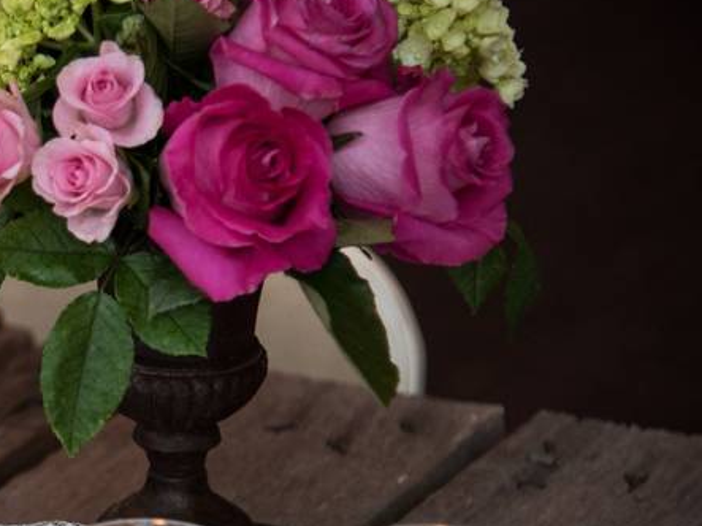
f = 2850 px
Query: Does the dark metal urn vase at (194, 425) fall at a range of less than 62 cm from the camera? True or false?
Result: false
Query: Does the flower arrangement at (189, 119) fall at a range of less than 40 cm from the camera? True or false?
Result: false
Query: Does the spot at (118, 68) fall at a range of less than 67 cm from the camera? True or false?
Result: false
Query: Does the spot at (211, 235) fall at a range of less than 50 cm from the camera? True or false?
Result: false
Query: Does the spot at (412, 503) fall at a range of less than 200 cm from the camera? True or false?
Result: true
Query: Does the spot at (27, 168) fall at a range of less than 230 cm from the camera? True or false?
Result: true
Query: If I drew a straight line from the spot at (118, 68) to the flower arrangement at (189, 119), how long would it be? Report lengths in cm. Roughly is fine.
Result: It's about 3 cm.
